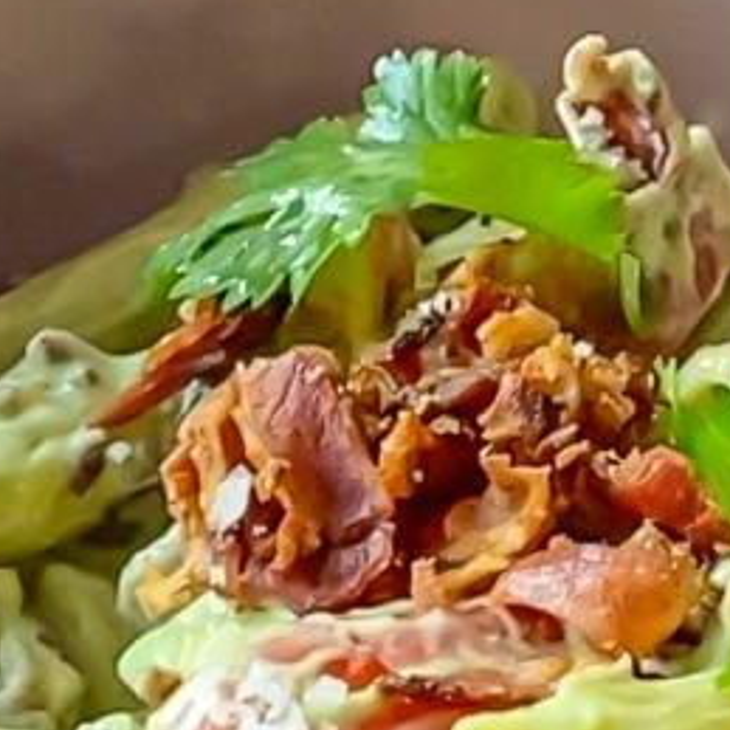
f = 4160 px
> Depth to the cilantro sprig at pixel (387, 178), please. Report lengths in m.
0.241
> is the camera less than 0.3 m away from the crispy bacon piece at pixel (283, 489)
Yes.
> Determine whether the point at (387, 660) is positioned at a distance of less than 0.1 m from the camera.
No.
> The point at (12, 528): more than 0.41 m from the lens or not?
No.
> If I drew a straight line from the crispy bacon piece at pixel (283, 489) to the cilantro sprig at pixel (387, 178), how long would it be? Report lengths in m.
0.022
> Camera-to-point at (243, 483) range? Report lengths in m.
0.232
